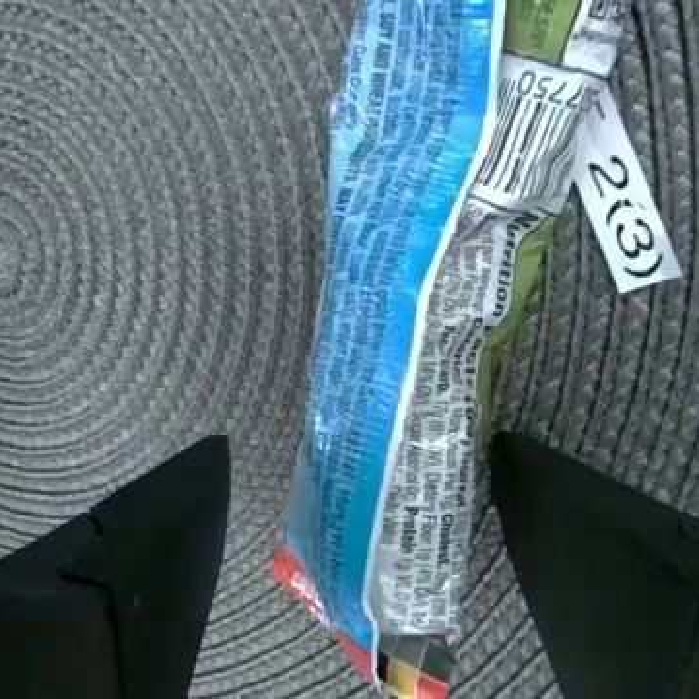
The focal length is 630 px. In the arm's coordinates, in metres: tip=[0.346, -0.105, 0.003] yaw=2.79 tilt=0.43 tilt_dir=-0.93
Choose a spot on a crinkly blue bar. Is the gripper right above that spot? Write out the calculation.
Crinkly blue bar: pixel (402, 350)
Going straight down, the gripper lands at: (367, 464)
Offset right in the picture ≈ 0.009 m
Offset up in the picture ≈ 0.021 m
Picture right, in the arm's axes = (cos(yaw), sin(yaw)) = (cos(2.79), sin(2.79)) = (-0.939, 0.344)
Picture up, in the arm's axes = (-sin(yaw), cos(yaw)) = (-0.344, -0.939)
Move = offset right × picture right + offset up × picture up = 0.009 × (-0.939, 0.344) + 0.021 × (-0.344, -0.939) = (-0.016, -0.017) m
Target = tip + move = (0.346, -0.105) + (-0.016, -0.017) = (0.330, -0.122) m
Length of the move = √((-0.016)² + (-0.017)²) = 0.023 m
Lined up (within 0.02 m)? 0.023 ≥ 0.02, so no
